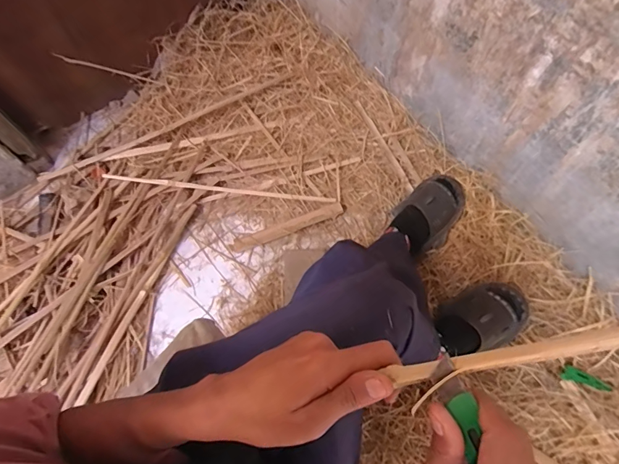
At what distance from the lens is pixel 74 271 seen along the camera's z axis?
3.388 ft

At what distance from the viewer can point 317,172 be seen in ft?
3.746

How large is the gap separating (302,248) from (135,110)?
2.296ft

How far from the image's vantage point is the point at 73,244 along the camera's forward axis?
106.6 cm

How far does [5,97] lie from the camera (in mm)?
1059

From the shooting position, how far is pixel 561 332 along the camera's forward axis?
894 mm

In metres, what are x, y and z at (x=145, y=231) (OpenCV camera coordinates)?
(-0.441, -0.001, 1.089)

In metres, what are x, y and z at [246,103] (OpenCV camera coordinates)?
(-0.186, -0.382, 1.199)

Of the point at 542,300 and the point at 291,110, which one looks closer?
the point at 542,300

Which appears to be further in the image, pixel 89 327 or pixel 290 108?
pixel 290 108

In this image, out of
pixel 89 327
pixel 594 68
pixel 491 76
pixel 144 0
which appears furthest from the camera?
pixel 144 0

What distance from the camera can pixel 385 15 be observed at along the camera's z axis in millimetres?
956

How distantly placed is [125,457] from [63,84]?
1132 mm

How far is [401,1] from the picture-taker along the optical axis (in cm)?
89.6

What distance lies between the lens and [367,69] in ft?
3.636

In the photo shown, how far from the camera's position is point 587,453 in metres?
0.808

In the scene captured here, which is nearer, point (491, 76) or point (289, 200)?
point (491, 76)

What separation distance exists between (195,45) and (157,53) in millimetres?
121

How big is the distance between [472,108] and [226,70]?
2.425 ft

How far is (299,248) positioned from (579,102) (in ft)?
2.210

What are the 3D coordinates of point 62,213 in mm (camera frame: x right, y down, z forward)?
(-680, -52, 1112)

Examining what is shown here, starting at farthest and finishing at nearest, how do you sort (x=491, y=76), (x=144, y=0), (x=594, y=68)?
(x=144, y=0)
(x=491, y=76)
(x=594, y=68)

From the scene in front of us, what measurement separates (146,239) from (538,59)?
96.2cm
